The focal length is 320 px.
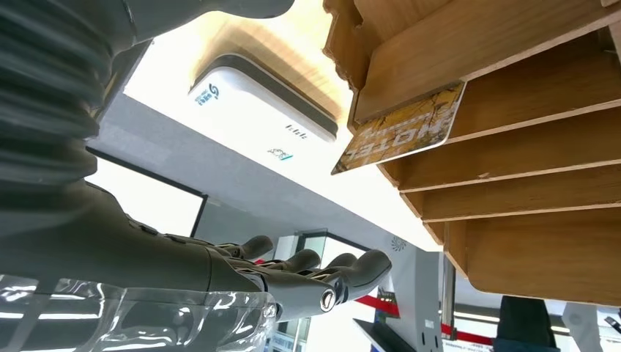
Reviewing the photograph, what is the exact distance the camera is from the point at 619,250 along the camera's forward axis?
15.3 cm

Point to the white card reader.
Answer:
[264,110]

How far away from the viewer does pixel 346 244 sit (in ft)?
12.651

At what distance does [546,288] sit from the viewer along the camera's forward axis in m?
0.167

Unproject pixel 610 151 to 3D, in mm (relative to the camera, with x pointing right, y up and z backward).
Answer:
(108, 10, -112)

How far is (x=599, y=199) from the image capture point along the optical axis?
12.6cm

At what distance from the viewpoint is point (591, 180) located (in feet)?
0.429

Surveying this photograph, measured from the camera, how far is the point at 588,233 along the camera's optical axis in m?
0.164

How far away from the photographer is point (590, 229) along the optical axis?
6.47 inches

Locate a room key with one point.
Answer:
(402, 135)

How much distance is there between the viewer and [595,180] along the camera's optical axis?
13.0cm
